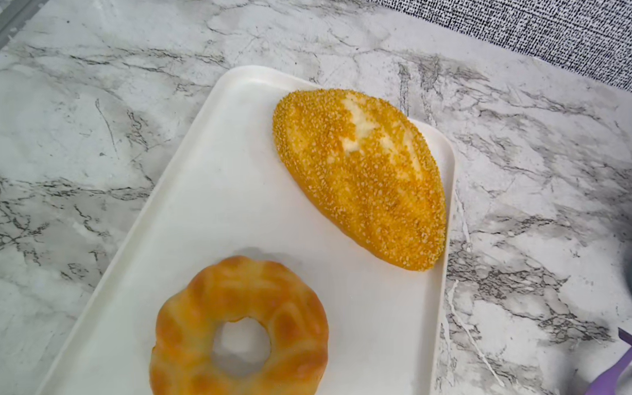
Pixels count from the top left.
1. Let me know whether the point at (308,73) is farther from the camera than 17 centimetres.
yes
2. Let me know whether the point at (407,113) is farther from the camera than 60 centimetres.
no
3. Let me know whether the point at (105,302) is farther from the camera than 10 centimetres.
yes
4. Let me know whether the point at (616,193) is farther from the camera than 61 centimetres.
no
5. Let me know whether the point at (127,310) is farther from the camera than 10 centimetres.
yes
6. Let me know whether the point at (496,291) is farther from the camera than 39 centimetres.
no
